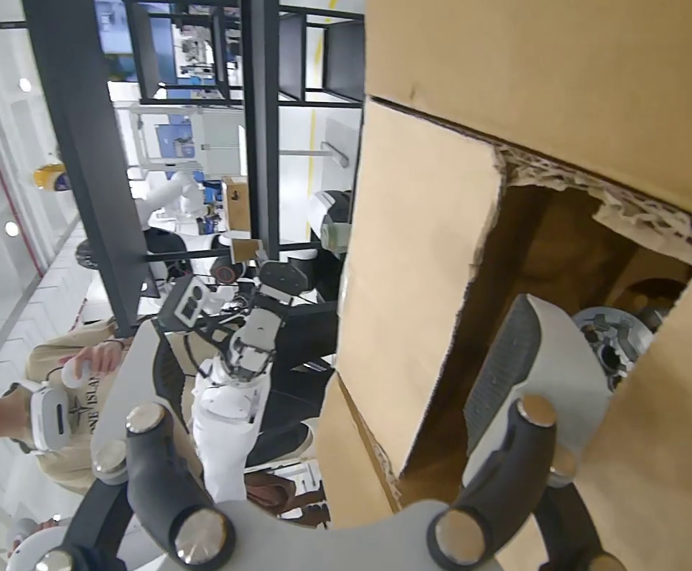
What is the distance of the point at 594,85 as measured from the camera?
3.03 inches

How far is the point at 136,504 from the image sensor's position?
0.211ft

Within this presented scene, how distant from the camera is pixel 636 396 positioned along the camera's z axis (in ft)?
0.277

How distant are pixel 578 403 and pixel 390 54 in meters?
0.164

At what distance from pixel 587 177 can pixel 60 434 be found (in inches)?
42.15

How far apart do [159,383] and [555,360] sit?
0.097 meters

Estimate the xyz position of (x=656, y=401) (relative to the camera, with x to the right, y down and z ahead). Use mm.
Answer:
(76, 29, 79)

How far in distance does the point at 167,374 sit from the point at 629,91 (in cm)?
13.4

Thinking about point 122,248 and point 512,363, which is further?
point 122,248

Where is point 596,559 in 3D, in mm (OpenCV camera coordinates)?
(48, 53, 62)

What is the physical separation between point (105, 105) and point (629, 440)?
2.922ft

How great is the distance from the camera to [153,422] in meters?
0.075

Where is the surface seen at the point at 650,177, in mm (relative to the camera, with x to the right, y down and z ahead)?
(67, -23, 71)

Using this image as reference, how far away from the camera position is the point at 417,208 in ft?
0.547

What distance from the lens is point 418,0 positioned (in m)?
0.131

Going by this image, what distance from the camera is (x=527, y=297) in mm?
91

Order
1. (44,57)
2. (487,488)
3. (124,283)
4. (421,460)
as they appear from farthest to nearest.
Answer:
(124,283)
(44,57)
(421,460)
(487,488)

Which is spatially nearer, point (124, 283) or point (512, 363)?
point (512, 363)

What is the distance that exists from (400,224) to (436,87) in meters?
0.071

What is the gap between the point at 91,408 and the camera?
2.695 ft

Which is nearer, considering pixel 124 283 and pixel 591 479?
pixel 591 479

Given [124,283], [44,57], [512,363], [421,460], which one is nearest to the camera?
[512,363]

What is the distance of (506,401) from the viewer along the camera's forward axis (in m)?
0.076
